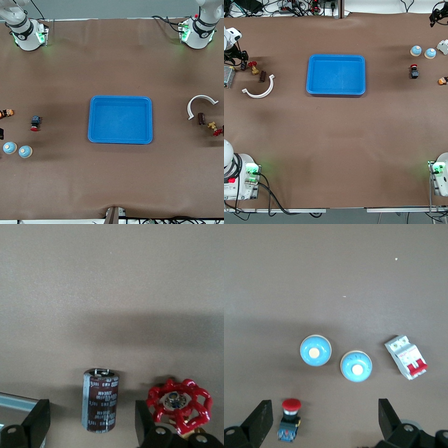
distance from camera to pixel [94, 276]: 18.2 centimetres
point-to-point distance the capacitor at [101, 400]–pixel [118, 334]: 5.8 centimetres
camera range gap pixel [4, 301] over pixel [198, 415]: 3.6 centimetres
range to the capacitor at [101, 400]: 16.5 centimetres
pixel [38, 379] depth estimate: 19.4 centimetres
